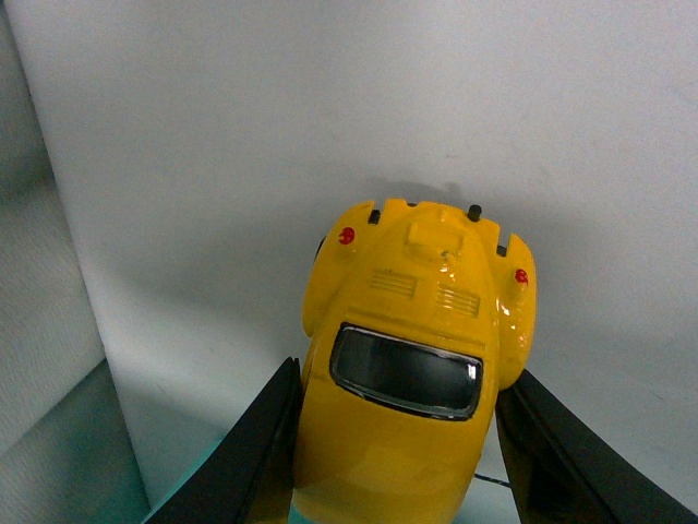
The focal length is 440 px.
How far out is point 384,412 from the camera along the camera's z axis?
0.07 metres

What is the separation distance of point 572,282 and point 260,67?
82 millimetres

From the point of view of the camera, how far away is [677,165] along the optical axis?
3.03 inches

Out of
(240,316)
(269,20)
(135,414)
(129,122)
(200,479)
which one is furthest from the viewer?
(135,414)

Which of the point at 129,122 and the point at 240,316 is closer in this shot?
the point at 129,122

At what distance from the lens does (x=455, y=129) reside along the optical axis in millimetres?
86

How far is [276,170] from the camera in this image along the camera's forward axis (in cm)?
10.4

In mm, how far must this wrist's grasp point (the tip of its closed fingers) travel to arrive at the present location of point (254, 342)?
54

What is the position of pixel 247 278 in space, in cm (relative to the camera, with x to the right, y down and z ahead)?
(-2.9, 0.3, 12.6)

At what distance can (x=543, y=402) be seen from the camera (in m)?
0.08

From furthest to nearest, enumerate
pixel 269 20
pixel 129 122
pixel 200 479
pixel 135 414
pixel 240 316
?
pixel 135 414 → pixel 240 316 → pixel 129 122 → pixel 269 20 → pixel 200 479

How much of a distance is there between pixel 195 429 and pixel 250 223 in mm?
110

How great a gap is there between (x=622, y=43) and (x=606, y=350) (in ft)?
0.21

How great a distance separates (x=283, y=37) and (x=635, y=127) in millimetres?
69

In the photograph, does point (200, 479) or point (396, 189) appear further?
point (396, 189)

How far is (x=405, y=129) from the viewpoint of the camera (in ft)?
0.29

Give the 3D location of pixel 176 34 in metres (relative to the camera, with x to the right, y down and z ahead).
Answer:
(-0.038, -0.051, 0.095)

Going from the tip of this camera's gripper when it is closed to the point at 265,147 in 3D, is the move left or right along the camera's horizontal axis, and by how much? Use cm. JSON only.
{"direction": "left", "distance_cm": 2.8}

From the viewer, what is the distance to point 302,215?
10.9 cm

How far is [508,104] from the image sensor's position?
3.18 inches

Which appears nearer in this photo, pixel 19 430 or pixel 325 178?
pixel 325 178

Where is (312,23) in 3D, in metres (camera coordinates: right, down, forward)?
(-0.007, -0.048, 0.085)

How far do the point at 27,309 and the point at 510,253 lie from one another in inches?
5.56

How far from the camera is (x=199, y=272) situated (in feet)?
0.43

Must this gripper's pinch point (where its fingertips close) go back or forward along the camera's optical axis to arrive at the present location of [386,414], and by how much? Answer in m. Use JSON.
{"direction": "back", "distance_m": 0.030}

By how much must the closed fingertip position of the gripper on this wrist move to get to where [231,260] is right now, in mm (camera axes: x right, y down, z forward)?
(-42, -24, 22)

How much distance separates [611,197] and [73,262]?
15.9cm
